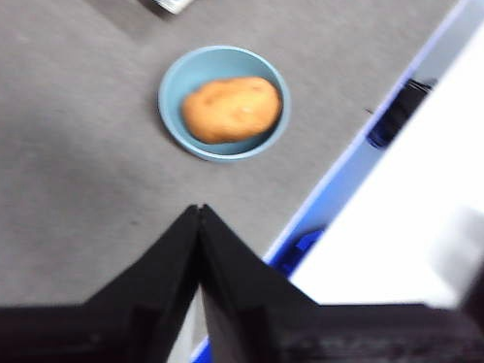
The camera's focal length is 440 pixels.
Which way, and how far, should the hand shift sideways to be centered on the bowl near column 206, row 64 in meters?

right 0.007

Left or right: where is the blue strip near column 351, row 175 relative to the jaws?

right

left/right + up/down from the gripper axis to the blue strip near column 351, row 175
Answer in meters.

right 0.152 and down 0.125

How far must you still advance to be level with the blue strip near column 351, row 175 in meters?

0.292

